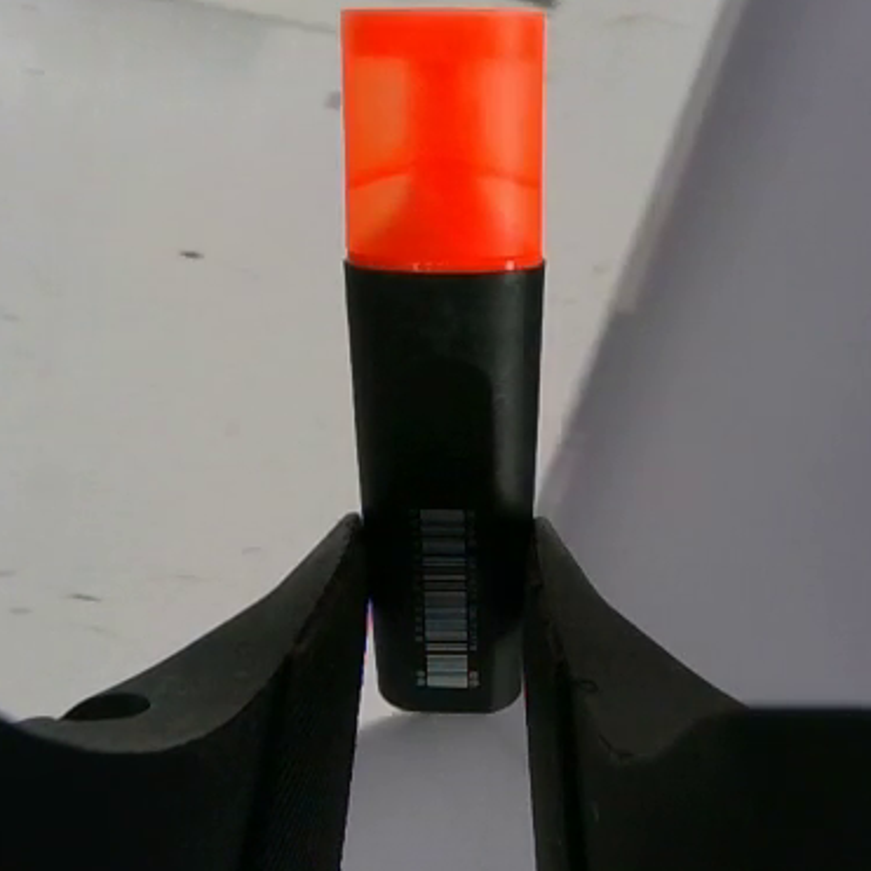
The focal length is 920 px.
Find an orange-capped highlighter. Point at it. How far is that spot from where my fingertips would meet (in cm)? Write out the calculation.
Where the fingertips would meet: at (447, 532), depth ~ 14.9 cm
Orange-capped highlighter: at (442, 80), depth ~ 11.0 cm
Forward = object depth - fingertip depth = 11.0 - 14.9 = -3.9 cm
Right of the fingertips ~ 0.1 cm
Down from the fingertips ~ -5.8 cm
Straight-line distance = sqrt(forward**2 + right**2 + down**2) = sqrt((-3.9)**2 + 0.1**2 + (-5.8)**2) = 7.0 cm
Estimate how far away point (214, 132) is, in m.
0.330
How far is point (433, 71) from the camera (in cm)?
11.0
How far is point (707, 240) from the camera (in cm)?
51.6
